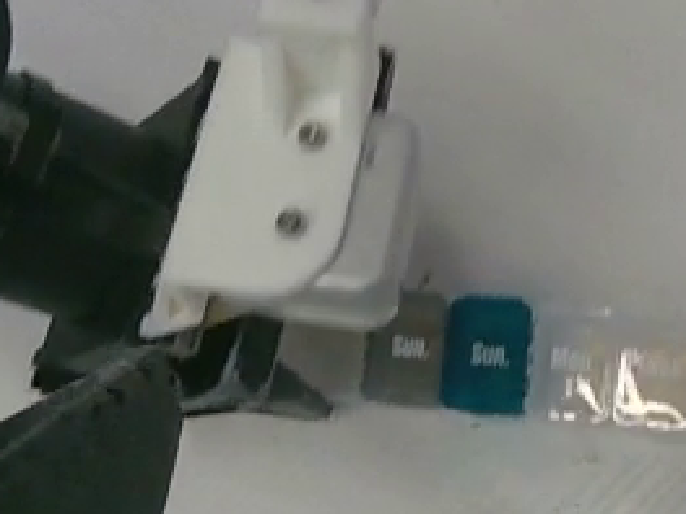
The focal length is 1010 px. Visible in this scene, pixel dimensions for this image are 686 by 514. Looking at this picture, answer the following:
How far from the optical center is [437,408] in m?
0.358

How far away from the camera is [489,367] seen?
1.108ft

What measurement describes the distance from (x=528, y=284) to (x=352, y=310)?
0.157m

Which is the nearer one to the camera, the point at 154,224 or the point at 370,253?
the point at 370,253

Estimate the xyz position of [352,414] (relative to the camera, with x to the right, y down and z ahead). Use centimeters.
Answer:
(0.4, 5.7, 36.9)

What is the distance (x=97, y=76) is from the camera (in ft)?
1.526

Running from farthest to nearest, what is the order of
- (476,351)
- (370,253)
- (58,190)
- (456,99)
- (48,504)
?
(456,99), (476,351), (58,190), (370,253), (48,504)

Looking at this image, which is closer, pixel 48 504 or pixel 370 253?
pixel 48 504

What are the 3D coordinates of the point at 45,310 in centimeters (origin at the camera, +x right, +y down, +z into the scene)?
(-7.7, 1.4, 27.8)

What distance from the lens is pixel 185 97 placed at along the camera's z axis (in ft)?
0.952

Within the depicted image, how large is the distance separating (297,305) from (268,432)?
17.3 centimetres

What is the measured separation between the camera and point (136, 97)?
0.454 metres

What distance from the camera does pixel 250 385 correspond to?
0.251 metres

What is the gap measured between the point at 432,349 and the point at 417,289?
0.036 meters

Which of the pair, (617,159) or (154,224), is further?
(617,159)

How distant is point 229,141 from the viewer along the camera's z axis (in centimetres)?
21.4

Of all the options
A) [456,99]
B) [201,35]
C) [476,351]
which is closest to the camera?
[476,351]

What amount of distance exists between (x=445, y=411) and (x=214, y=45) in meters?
0.196

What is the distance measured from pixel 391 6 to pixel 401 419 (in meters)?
0.175

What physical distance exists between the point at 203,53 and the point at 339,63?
0.815 feet

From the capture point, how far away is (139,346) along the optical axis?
0.271 meters

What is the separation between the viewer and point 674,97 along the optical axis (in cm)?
36.8

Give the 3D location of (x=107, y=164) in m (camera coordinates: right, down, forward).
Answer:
(-0.059, -0.023, 0.267)
